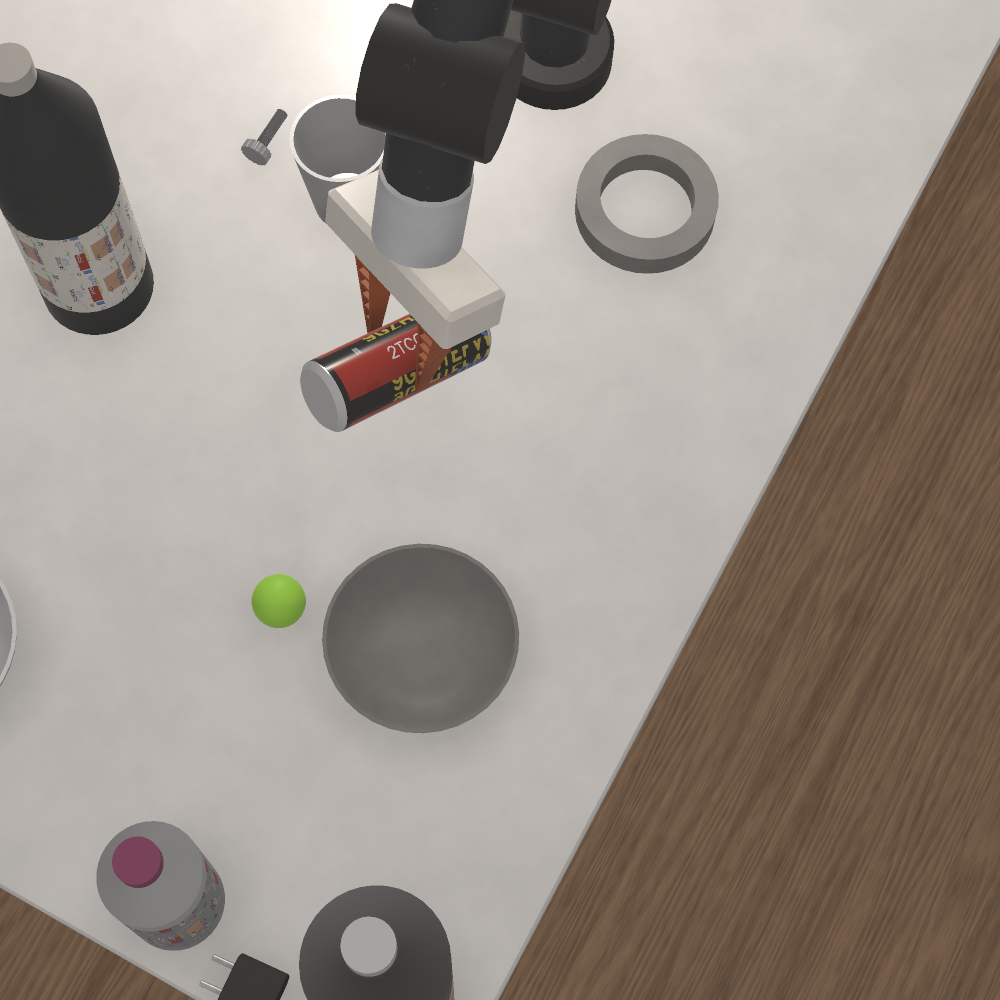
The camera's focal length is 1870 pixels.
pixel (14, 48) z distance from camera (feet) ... 4
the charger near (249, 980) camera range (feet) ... 4
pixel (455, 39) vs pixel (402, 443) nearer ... pixel (455, 39)
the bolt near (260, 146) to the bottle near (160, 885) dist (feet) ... 2
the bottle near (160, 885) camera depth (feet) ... 4
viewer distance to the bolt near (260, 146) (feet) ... 5
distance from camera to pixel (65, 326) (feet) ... 5
